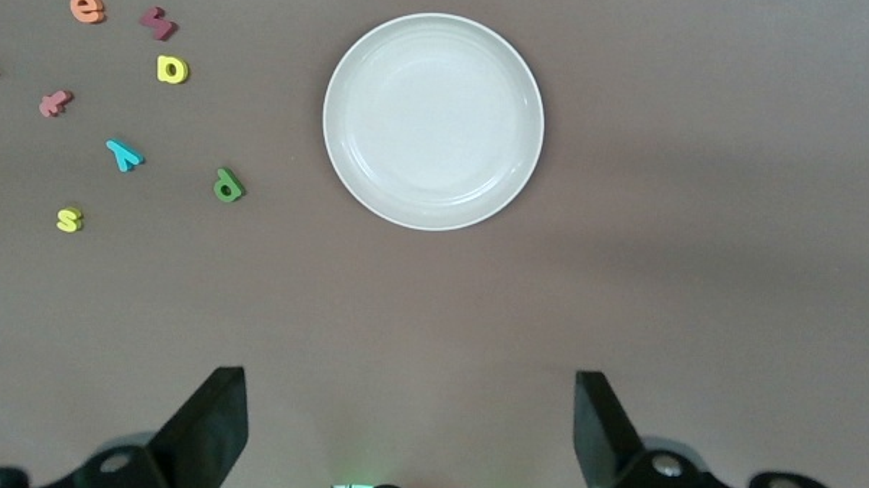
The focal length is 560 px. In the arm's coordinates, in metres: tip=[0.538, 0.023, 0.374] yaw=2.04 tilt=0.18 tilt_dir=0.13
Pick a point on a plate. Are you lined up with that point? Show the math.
Plate: pixel (435, 120)
Where the gripper would land: (461, 130)
Gap right in the picture ≈ -0.025 m
Gap up in the picture ≈ 0.009 m
Picture right, in the arm's axes = (cos(yaw), sin(yaw)) = (cos(2.04), sin(2.04)) = (-0.452, 0.892)
Picture up, in the arm's axes = (-sin(yaw), cos(yaw)) = (-0.892, -0.452)
Move = gap right × picture right + gap up × picture up = -0.025 × (-0.452, 0.892) + 0.009 × (-0.892, -0.452) = (0.003, -0.026) m
Goal = tip + move = (0.538, 0.023) + (0.003, -0.026) = (0.541, -0.003) m
Length of the move = √(0.003² + (-0.026)²) = 0.026 m
Lined up (within 0.02 m)? 0.026 ≥ 0.02, so no
